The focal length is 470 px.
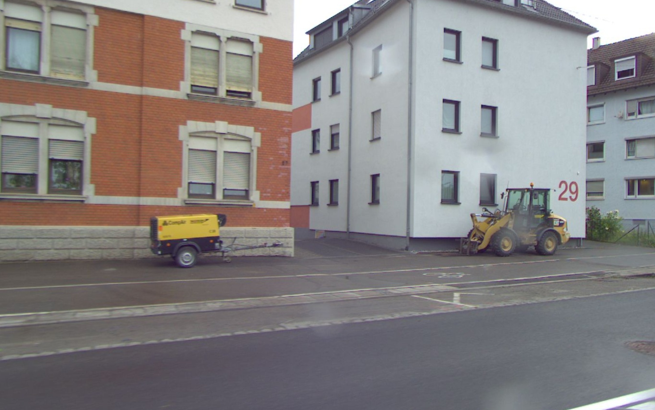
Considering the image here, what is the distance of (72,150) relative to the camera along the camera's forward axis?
13782 mm

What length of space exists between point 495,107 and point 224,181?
12235mm

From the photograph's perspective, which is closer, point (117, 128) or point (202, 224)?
point (202, 224)

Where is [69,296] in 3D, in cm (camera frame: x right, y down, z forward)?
(-472, 161, 874)

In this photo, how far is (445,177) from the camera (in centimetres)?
1980

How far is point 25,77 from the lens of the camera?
13.2 m

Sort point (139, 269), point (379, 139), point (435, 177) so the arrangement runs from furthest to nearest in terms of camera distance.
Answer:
point (379, 139) > point (435, 177) > point (139, 269)

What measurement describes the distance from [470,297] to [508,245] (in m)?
9.87

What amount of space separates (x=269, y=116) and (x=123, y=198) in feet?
17.2

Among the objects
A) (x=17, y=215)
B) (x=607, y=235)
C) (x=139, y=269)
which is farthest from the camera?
(x=607, y=235)

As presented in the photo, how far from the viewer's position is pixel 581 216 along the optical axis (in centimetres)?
2262

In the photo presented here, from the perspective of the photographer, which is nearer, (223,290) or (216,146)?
(223,290)

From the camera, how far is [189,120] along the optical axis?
1491cm

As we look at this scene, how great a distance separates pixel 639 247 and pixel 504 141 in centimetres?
798

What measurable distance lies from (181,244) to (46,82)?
587 centimetres

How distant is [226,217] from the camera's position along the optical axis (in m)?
15.4

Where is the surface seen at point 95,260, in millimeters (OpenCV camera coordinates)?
(-6520, 1510, 13432)

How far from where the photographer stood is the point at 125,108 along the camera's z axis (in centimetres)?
1422

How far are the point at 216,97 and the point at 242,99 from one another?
0.82 meters

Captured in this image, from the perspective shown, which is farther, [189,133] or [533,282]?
[189,133]

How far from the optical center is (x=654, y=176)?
3097 centimetres

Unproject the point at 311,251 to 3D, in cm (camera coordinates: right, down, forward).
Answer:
(-58, 167, 1762)

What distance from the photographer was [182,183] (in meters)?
14.8
